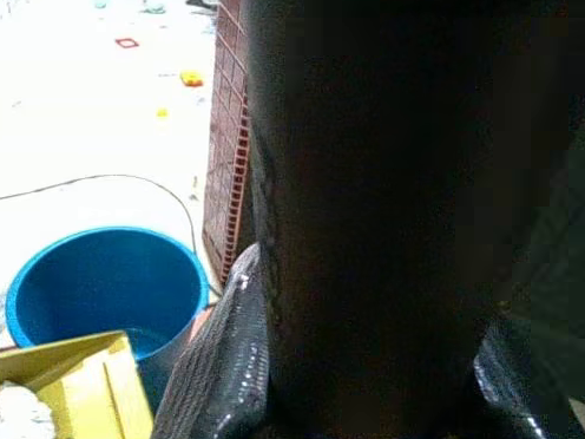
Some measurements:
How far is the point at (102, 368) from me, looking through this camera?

0.515 m.

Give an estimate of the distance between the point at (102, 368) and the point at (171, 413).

0.511 m.

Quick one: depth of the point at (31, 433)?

0.449 m.

